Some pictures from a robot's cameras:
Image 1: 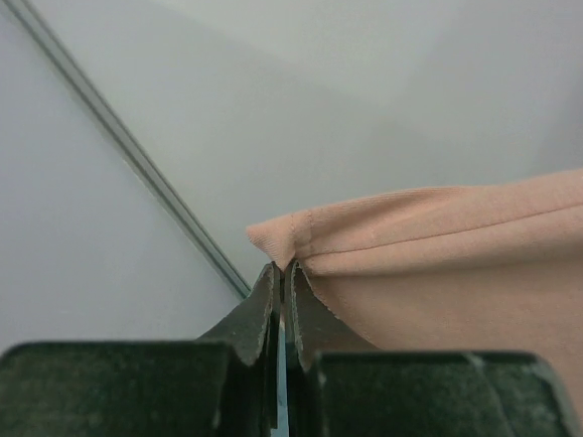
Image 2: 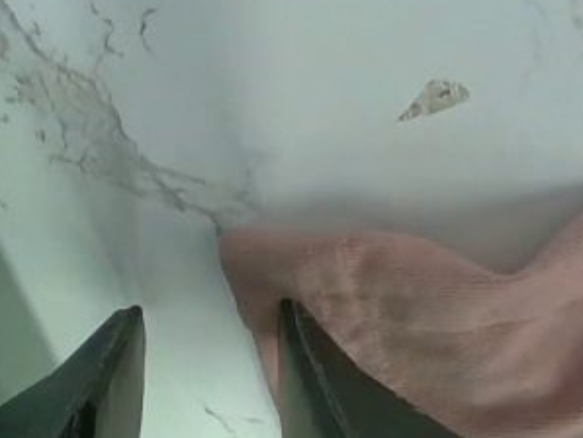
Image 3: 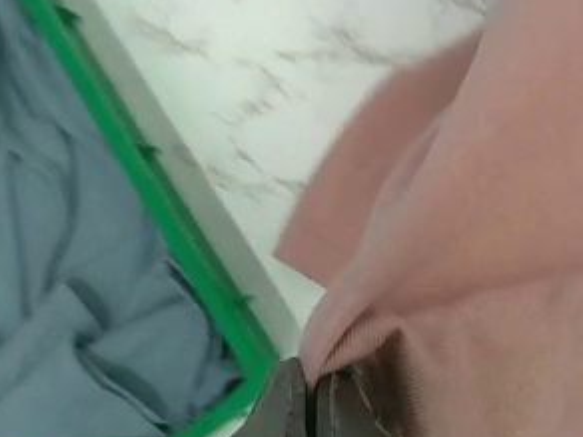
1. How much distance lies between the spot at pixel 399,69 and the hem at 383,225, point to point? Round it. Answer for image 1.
Best guess: 0.61 m.
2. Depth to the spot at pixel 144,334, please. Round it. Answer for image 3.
Roughly 0.50 m from the viewpoint.
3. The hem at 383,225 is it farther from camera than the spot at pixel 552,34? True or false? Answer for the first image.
false
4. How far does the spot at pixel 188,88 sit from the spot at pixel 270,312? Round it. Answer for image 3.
approx 0.17 m
